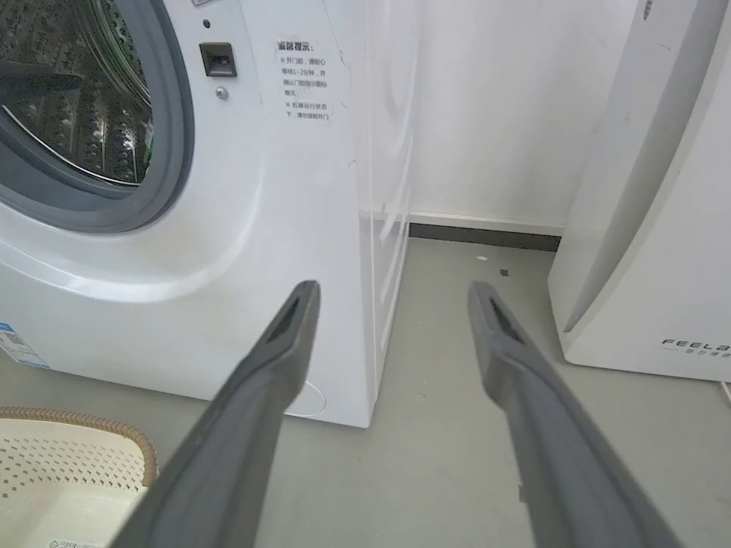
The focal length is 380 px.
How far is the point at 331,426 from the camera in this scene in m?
0.559

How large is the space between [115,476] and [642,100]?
0.777 m

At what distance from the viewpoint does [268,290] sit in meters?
0.375

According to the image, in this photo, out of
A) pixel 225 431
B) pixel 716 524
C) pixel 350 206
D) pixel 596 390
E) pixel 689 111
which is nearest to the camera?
pixel 225 431

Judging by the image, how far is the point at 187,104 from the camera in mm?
293

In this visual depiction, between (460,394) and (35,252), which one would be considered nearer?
(35,252)

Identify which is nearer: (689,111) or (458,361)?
(689,111)

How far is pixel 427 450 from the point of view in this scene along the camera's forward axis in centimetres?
52.6

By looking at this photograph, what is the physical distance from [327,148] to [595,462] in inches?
9.77

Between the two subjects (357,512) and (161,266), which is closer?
(161,266)

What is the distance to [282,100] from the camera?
0.252m

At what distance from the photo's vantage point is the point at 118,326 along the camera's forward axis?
1.571ft

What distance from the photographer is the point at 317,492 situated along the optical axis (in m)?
0.491

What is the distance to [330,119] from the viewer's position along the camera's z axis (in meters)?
0.252

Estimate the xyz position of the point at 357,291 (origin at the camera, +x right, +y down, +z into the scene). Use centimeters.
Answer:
(-0.7, 1.6, 35.1)

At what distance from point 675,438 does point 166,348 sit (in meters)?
0.720

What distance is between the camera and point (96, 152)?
1.575 feet

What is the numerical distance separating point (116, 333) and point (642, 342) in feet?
2.399

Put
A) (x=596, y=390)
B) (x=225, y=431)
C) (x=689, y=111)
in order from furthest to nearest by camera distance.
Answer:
1. (x=596, y=390)
2. (x=689, y=111)
3. (x=225, y=431)

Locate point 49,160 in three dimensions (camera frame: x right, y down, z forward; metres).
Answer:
(-0.378, -0.137, 0.457)

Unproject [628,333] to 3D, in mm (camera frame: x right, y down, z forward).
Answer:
(387, 88, 526)

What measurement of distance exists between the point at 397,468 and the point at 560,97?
0.667m

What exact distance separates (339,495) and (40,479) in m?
0.392
